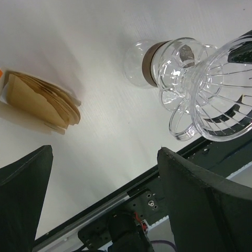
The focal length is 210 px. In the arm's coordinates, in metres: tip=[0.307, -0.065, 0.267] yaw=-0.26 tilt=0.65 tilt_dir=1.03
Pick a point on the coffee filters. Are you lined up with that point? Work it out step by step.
Coffee filters: at (42, 102)
Spot straight below the gripper: (78, 104)
Offset right in the image ≈ -0.057 m
Offset up in the image ≈ 0.017 m
Image right, in the arm's axes = (cos(yaw), sin(yaw)) = (cos(-0.26), sin(-0.26)) = (0.966, -0.257)
Image up, in the arm's axes = (-sin(yaw), cos(yaw)) = (0.257, 0.966)
Move = offset right · image right + offset up · image up = -0.057 · (0.966, -0.257) + 0.017 · (0.257, 0.966) = (-0.051, 0.031) m
New position = tip + move = (0.307, -0.065) + (-0.051, 0.031) = (0.256, -0.034) m
Distance to move = √((-0.051)² + 0.031²) = 0.060 m
Lined up (within 0.02 m)? 0.060 ≥ 0.02, so no
